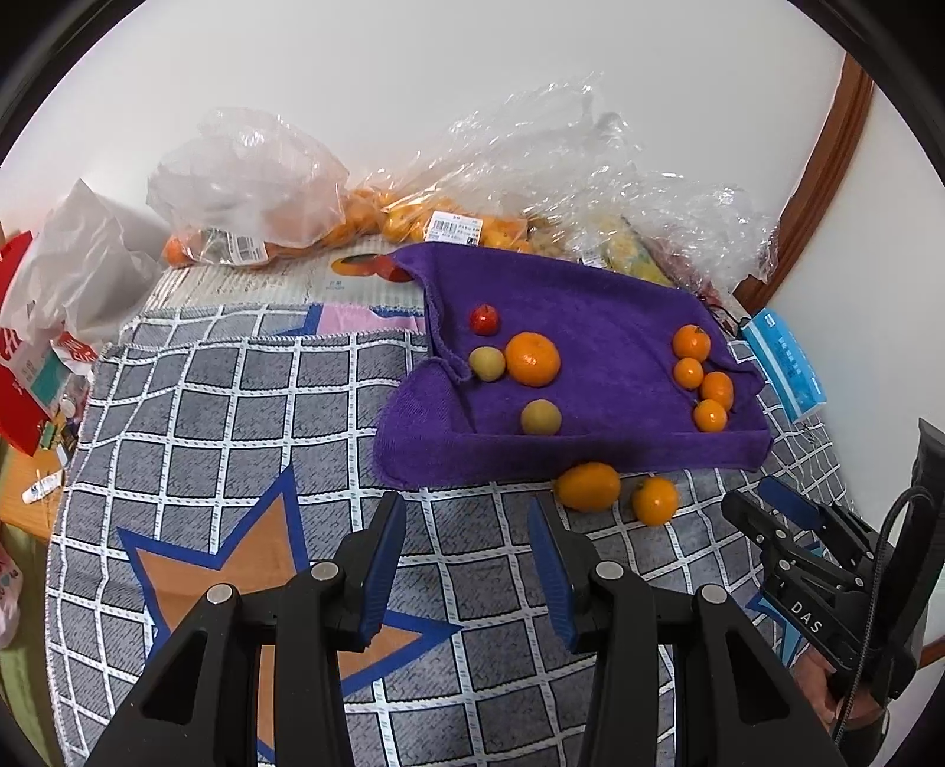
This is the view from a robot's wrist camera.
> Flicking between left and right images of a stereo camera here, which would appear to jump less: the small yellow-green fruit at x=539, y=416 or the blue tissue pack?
the blue tissue pack
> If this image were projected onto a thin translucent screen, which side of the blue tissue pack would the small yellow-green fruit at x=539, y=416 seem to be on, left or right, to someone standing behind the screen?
right
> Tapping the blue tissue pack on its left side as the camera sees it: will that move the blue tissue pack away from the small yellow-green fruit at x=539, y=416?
yes
